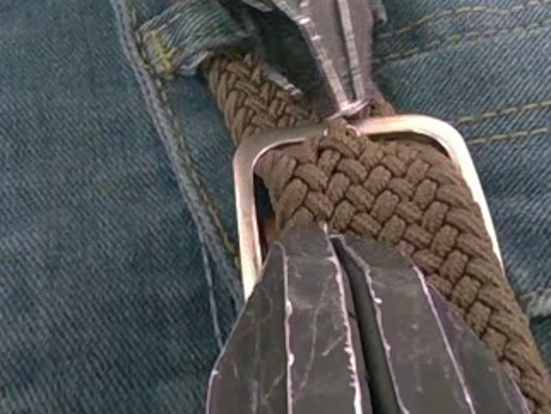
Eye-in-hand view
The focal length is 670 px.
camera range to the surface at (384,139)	0.117 m
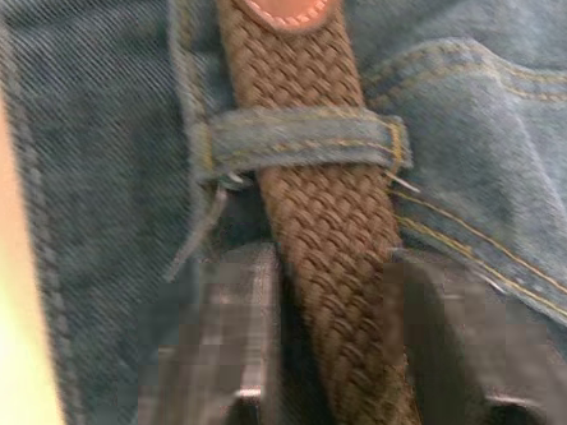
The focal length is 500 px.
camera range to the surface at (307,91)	0.112 m
